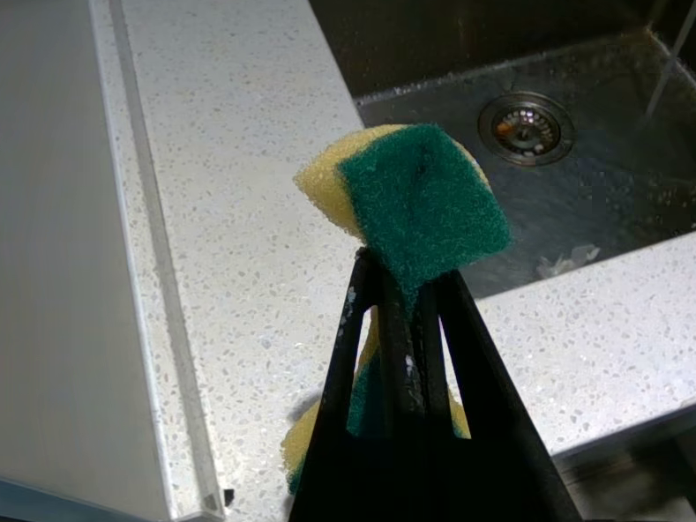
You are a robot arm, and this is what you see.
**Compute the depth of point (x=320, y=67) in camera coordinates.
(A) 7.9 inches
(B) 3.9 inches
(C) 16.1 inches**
C

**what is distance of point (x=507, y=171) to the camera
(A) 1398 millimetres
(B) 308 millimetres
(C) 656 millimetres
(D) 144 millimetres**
C

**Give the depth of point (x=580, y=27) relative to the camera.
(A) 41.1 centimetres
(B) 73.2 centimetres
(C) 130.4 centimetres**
B

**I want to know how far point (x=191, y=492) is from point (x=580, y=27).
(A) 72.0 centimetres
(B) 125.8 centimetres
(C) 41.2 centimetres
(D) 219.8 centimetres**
A

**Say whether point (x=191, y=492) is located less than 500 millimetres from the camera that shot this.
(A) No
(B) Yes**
B

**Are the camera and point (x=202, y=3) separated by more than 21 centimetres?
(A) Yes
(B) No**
A

